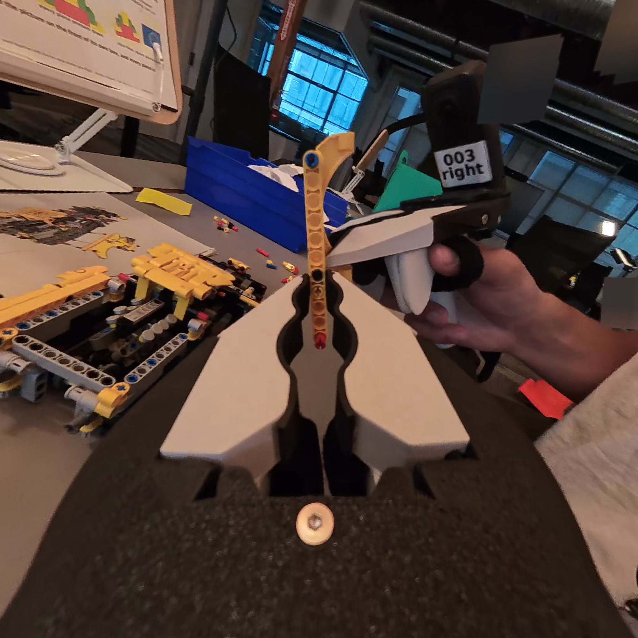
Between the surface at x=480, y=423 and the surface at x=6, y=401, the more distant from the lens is the surface at x=6, y=401.
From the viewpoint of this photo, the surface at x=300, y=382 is 29 cm away.
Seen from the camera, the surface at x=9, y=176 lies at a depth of 38 cm.
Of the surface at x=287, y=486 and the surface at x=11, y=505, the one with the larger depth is the surface at x=287, y=486.
